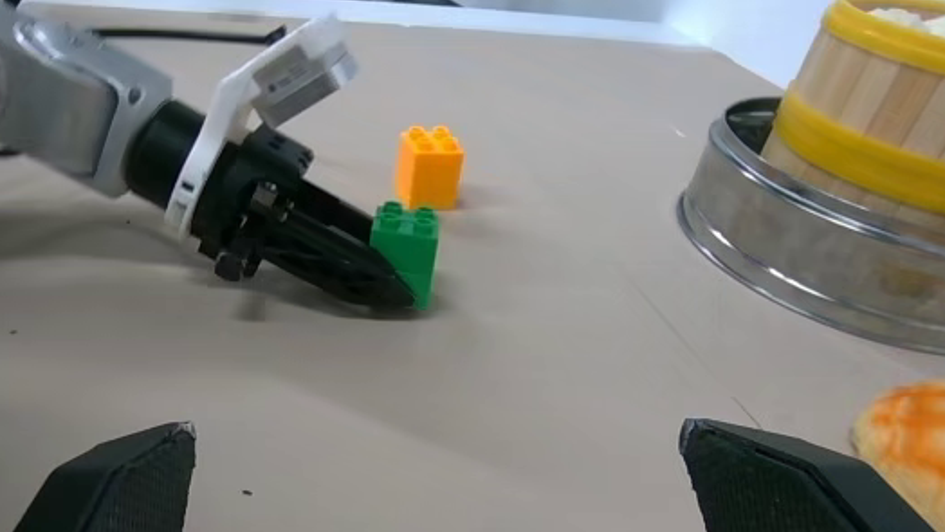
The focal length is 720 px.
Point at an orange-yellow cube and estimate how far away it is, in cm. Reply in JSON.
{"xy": [430, 159], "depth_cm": 41.3}
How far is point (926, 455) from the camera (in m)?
0.28
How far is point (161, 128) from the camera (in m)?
0.31
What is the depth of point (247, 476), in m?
0.25
